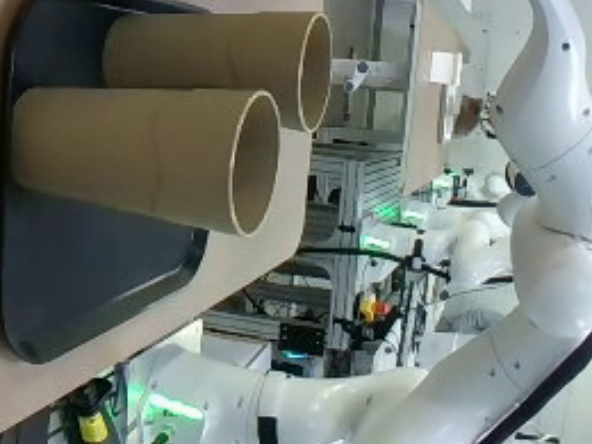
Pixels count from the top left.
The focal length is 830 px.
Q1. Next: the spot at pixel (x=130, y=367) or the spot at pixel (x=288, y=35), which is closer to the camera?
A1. the spot at pixel (x=288, y=35)

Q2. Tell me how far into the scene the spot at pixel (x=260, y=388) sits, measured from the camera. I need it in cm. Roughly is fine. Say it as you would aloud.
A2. one hundred seven centimetres

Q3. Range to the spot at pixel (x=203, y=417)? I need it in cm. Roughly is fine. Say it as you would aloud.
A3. one hundred three centimetres

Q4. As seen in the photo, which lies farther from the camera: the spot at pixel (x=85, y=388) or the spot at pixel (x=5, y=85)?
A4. the spot at pixel (x=85, y=388)

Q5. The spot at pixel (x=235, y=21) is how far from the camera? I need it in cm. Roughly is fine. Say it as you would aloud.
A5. fifty-six centimetres

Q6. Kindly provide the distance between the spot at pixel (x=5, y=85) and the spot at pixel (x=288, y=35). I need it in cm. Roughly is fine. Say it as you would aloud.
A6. nineteen centimetres

